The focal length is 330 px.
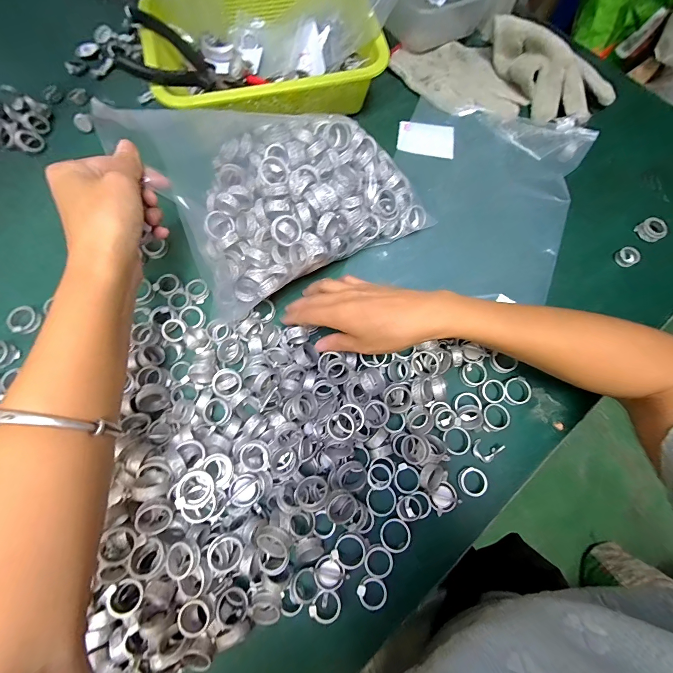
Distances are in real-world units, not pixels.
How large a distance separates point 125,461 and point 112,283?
0.488 feet

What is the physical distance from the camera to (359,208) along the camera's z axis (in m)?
0.326

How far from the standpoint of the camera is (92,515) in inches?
6.71

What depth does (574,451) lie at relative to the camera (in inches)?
37.54

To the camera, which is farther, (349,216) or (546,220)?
(546,220)

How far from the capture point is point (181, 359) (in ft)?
1.137

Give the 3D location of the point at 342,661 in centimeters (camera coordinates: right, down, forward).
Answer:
(0.6, 28.7, 28.2)

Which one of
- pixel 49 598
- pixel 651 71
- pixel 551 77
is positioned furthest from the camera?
pixel 651 71

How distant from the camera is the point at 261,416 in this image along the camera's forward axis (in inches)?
11.87

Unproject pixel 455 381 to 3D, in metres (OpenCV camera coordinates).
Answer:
(0.125, 0.048, 0.338)

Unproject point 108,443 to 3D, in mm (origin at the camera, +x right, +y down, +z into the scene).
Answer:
(-130, 62, 192)

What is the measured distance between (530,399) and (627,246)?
229 mm

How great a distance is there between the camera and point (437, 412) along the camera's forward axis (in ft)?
1.027

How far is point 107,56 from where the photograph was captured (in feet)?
1.560

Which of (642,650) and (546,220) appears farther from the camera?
(546,220)

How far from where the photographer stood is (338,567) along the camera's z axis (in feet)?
0.914

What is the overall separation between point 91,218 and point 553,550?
1336 millimetres

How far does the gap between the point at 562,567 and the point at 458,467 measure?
1037mm

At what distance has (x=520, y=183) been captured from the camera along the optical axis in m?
0.406

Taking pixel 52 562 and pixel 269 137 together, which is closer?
pixel 52 562

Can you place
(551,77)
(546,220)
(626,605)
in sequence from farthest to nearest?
(551,77) > (546,220) > (626,605)

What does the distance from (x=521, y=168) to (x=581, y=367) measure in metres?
0.292

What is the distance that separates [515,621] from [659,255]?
435 millimetres
